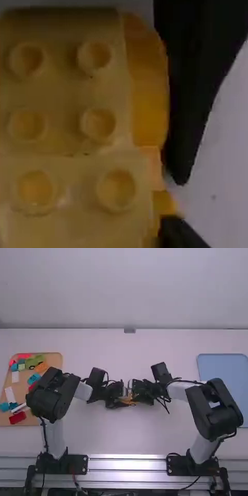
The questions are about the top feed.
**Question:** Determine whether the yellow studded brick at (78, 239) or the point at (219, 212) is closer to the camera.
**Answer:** The yellow studded brick at (78, 239)

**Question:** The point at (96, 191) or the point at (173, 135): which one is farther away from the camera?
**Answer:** The point at (173, 135)

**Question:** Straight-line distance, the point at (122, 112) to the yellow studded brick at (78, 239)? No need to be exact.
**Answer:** About 27 millimetres

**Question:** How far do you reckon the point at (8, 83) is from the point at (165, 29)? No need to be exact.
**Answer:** About 44 millimetres

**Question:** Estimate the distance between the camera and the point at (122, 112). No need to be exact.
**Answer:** About 93 millimetres

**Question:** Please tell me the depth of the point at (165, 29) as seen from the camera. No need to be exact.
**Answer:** About 112 millimetres

